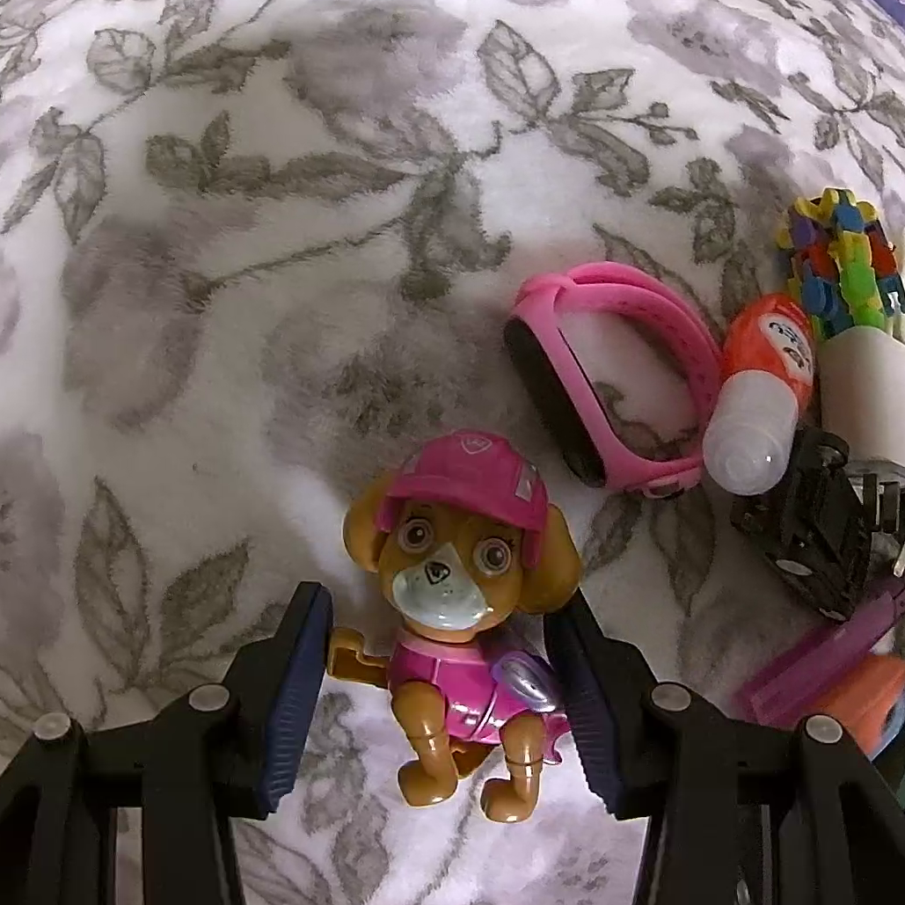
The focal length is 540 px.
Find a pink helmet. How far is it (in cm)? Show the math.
Pixel: (471, 470)
Edges: (399, 473), (547, 509)
Apparent span = sqrt((547 - 399)^2 + (509 - 473)^2) = 152 px
Physical span: about 2.8 cm
Depth = focal length * physical span / apparent span = 540 * 2.8 / 152 = 9.9 cm
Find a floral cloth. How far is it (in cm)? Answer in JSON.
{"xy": [173, 212], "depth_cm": 13.0}
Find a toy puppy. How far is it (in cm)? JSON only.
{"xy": [462, 537], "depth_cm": 9.5}
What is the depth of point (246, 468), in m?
0.127
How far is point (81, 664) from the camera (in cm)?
11.9
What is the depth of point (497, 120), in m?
0.138
